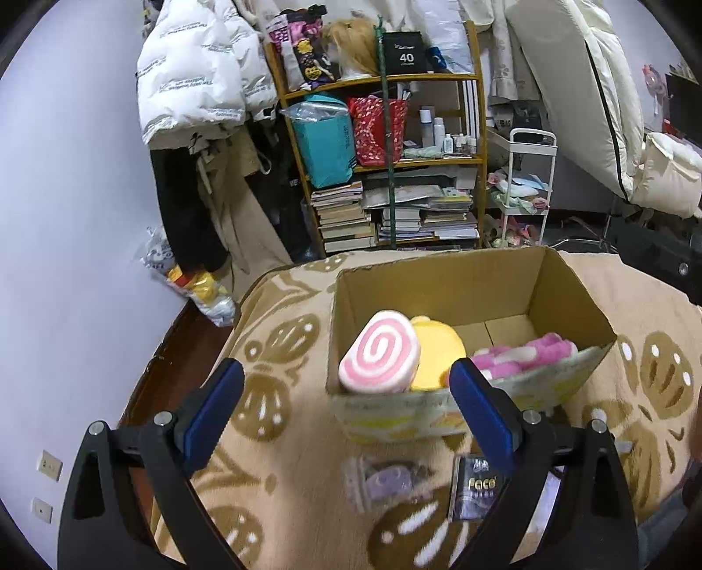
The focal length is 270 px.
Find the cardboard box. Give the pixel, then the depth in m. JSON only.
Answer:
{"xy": [566, 290], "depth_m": 0.215}

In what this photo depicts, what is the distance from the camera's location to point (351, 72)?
28.88 inches

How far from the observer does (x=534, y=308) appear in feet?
0.95

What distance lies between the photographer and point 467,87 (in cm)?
80.0

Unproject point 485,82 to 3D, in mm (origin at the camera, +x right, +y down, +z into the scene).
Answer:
(602, -885, 808)

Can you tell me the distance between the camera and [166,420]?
62 mm

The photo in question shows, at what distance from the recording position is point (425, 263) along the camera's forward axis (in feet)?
0.87

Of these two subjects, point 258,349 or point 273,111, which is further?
point 273,111

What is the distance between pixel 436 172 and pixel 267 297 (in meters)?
0.82

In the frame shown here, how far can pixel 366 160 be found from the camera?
34.81 inches

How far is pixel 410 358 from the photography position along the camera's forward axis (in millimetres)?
207

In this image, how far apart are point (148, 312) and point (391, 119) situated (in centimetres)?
114.6

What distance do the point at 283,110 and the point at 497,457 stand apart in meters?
0.94

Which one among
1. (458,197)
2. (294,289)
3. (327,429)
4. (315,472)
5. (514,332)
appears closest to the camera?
(315,472)

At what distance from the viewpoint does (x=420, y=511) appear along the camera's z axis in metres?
0.17

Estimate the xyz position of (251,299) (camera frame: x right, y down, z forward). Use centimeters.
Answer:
(-18.7, 2.6, 50.6)

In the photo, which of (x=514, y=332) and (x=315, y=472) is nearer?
(x=315, y=472)

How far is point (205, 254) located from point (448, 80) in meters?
1.05
